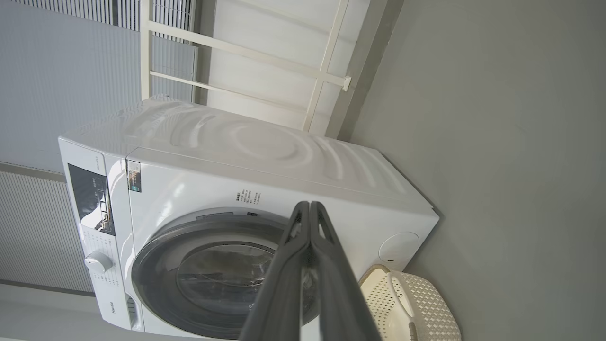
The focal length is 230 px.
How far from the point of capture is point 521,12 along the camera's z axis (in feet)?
1.451

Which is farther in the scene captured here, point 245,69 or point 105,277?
point 245,69

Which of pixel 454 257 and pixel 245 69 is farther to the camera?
pixel 245 69

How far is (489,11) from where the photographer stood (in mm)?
522

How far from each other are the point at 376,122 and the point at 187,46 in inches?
36.83

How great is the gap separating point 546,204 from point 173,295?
0.752 metres

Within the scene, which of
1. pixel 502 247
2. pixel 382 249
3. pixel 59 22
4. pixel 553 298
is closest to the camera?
pixel 553 298

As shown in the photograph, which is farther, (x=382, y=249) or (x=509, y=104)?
(x=382, y=249)

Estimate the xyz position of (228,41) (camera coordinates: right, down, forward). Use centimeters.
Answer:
(-34.5, -59.9, 108.0)

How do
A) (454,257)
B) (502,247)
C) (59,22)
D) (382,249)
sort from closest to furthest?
(502,247), (454,257), (382,249), (59,22)

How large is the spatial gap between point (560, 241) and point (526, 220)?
56 mm

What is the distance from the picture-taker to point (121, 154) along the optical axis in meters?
0.399

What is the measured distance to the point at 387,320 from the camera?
0.651 meters

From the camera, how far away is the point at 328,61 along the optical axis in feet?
3.712

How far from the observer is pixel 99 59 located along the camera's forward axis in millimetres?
1107

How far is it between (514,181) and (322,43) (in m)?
0.994

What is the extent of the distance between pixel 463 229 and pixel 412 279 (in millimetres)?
156

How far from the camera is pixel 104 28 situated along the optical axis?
1055mm

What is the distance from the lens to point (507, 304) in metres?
0.382

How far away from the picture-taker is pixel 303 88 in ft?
3.971

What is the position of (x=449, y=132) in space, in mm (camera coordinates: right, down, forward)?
(374, -95, 590)

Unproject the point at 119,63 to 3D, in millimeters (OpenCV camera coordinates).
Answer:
(-912, -527, 1126)

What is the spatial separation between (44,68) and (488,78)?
1826 millimetres
